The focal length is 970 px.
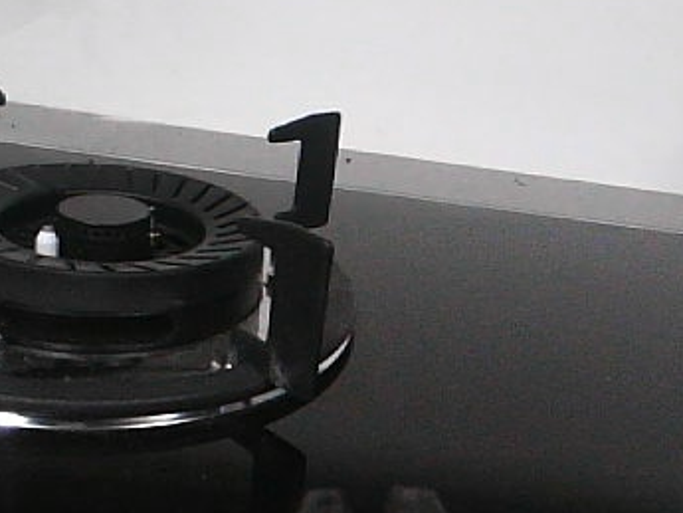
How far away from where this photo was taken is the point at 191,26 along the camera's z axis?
566 mm

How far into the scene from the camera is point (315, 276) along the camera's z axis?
0.860 feet

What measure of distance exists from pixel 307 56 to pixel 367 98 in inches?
1.66

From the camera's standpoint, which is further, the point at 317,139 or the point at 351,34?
the point at 351,34

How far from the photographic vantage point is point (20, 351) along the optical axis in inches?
11.21

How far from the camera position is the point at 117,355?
0.290 meters

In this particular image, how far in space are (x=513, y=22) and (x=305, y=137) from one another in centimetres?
22.6

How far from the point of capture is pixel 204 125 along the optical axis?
587 millimetres

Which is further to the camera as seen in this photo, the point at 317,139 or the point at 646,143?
the point at 646,143

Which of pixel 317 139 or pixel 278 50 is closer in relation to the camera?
pixel 317 139

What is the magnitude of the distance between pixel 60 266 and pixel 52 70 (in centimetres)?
32.5

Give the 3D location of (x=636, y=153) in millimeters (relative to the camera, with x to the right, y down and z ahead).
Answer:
(178, -62, 587)

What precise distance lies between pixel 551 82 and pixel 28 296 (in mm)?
376

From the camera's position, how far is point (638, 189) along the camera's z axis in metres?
0.590

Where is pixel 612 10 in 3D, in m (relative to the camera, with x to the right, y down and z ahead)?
(0.154, -0.139, 0.557)

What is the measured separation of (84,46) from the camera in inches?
22.57

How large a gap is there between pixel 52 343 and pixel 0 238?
0.131 feet

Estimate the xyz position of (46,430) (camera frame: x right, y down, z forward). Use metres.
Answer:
(-0.078, 0.046, 0.262)

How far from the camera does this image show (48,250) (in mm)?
315

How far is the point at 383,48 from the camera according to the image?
1.861 feet

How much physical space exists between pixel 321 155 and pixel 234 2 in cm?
20.3
